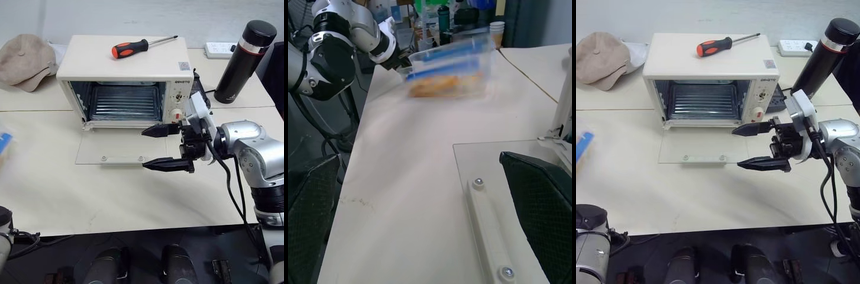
(1) Camera distance of the spot at 548,150?
Solution: 357 mm
(2) Range to the spot at 338,50?
Solution: 324 mm
(3) What's the depth to the food container at 449,73?
Solution: 495 mm
(4) 800 mm — is the spot at 338,49 closer than that to the camera? Return a boolean.
Solution: true
